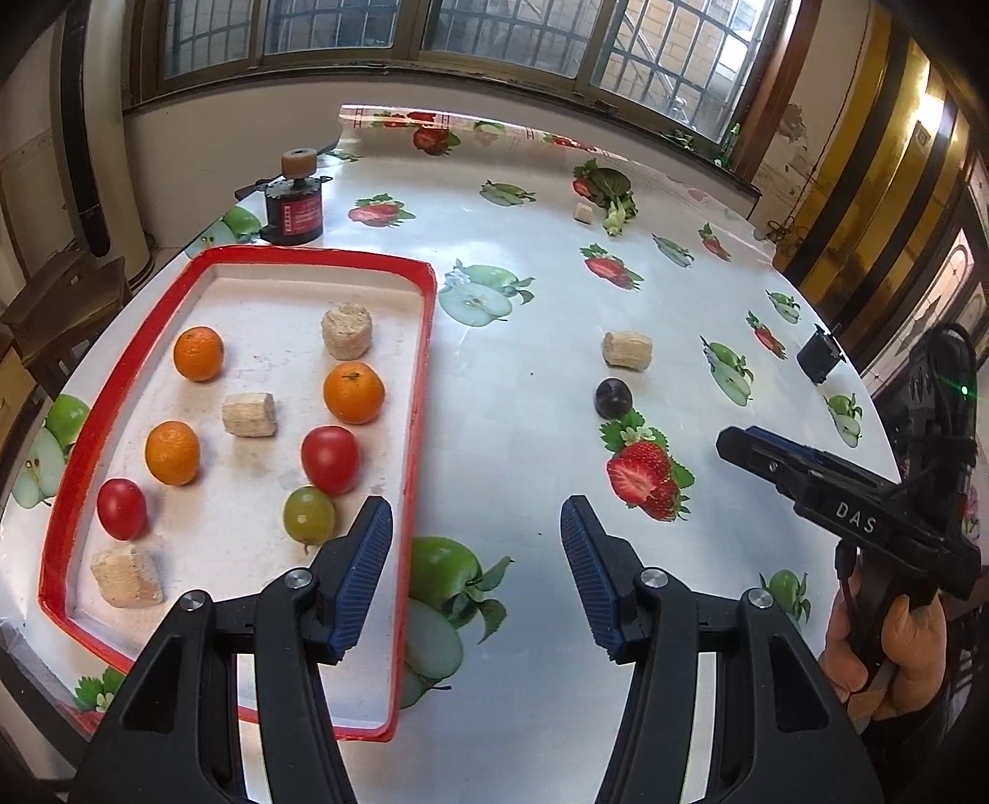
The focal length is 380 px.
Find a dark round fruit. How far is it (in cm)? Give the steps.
Position in the image: (612, 397)
Opposite edges: (613, 378), (613, 418)
Span in the image = 418 - 378 = 40 px
Actual span ~ 2.7 cm
Distance from the camera = focal length * actual span / span in the image = 380 * 2.7 / 40 = 25.6 cm
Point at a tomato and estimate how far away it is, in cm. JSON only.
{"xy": [331, 453], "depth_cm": 17.2}
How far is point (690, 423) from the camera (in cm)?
27.3
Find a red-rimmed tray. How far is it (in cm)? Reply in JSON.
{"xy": [217, 537], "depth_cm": 15.4}
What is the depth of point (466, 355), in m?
0.266
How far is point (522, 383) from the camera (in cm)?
26.1
